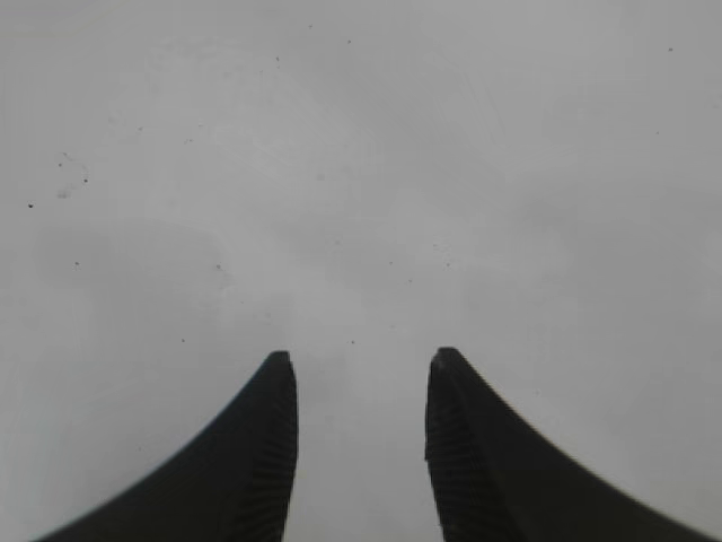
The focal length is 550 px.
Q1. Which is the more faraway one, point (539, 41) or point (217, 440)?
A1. My answer is point (539, 41).

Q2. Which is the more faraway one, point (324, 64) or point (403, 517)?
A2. My answer is point (403, 517).

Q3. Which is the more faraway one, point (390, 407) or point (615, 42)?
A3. My answer is point (390, 407).

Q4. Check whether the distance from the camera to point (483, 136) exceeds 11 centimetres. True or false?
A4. True

